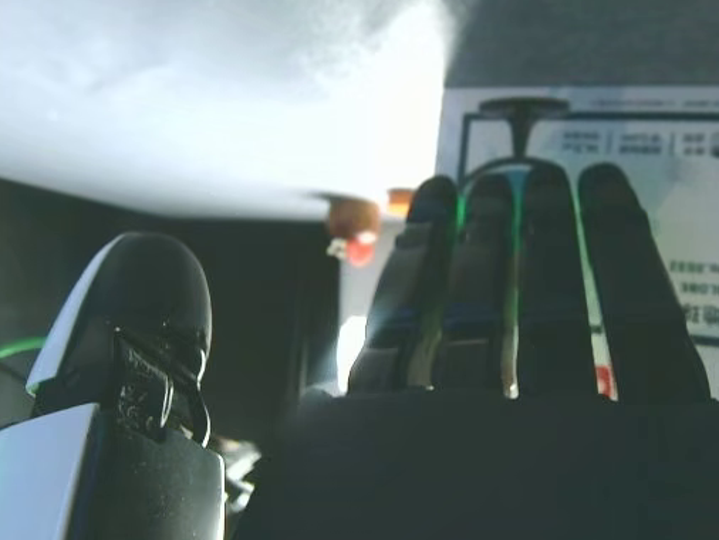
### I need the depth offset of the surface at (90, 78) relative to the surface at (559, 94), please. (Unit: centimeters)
9.1

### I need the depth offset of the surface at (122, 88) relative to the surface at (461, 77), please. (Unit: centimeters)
8.5

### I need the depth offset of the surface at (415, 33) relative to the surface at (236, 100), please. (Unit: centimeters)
-9.4

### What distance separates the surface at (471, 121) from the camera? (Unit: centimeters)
19.9

